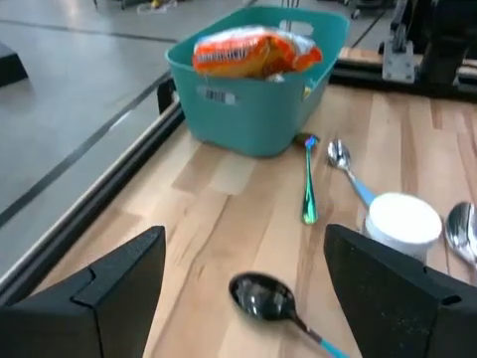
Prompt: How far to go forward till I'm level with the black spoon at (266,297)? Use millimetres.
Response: approximately 128 millimetres

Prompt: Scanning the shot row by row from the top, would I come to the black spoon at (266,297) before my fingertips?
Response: no

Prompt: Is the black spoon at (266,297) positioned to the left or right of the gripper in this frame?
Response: right

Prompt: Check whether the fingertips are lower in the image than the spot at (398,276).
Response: no

